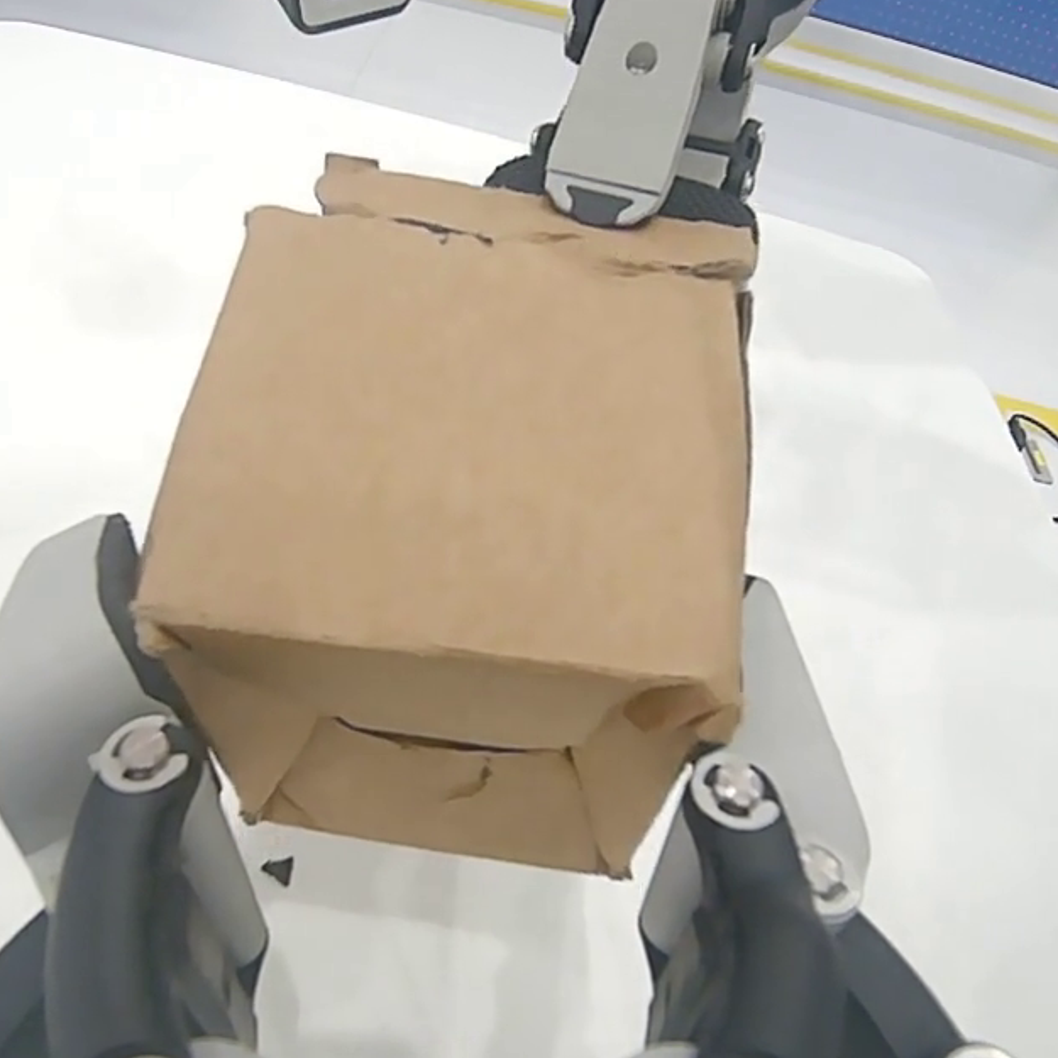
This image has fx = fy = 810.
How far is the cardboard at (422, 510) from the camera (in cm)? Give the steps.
Real size ≈ 7.3 cm
Endpoints: (168, 465), (742, 567)
Apparent size = √((742 - 168)² + (567 - 465)²) = 583 px
Depth = focal length × real size / apparent size = 810 × 7.3 / 583 = 10.1 cm
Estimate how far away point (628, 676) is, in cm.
9.1
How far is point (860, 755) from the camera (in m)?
0.260
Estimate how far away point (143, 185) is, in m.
0.378
